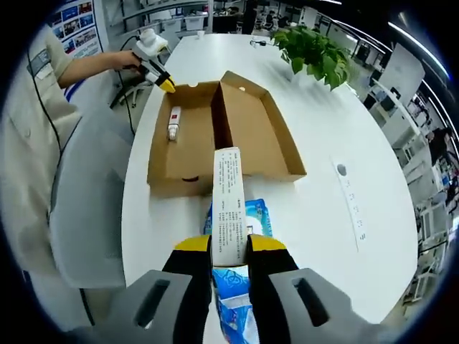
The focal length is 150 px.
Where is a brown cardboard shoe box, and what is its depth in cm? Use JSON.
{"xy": [230, 111], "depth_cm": 31.5}
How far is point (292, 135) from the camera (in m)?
0.408
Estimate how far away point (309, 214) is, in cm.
29.9
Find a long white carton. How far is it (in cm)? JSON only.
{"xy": [228, 202], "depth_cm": 12.2}
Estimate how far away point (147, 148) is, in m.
0.359
